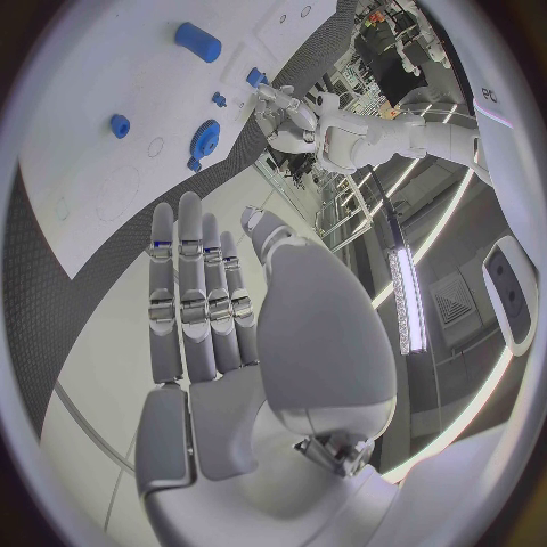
dist the spot at (190, 138) to the blue gear at (206, 136): 2.6 cm
the blue gear at (206, 136) vs the spot at (188, 181) nearer camera: the blue gear at (206, 136)
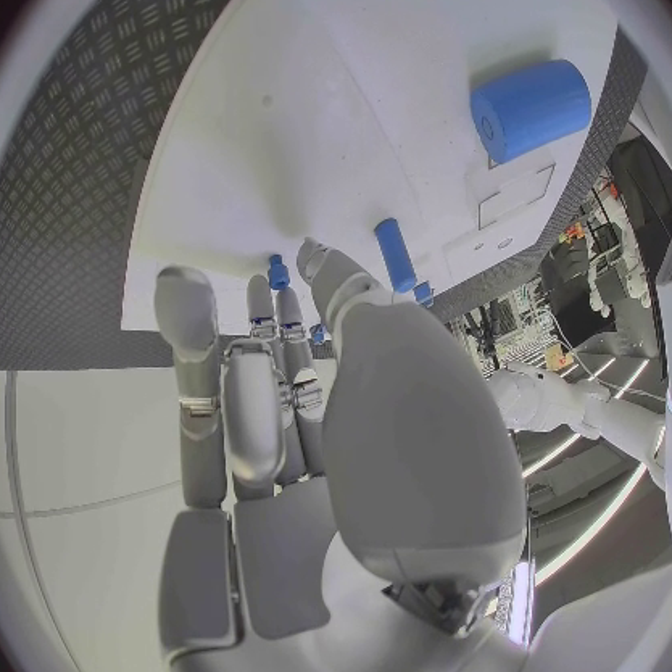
dist the spot at (429, 263) to the small blue peg at (276, 265): 17.5 cm
the spot at (429, 263) vs the small blue peg at (276, 265) nearer camera: the small blue peg at (276, 265)
